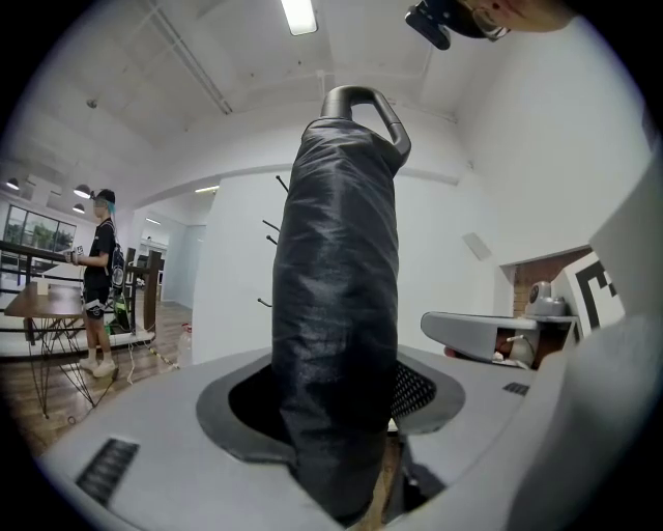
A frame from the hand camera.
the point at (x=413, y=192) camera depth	1.125 metres
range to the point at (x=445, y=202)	1.077 metres
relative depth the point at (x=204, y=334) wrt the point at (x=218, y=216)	-0.187 metres
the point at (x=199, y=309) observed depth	1.226 metres
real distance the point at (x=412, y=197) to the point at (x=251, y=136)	1.968 metres
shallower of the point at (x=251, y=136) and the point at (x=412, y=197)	the point at (x=412, y=197)
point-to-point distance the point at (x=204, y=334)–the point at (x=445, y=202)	2.455 metres
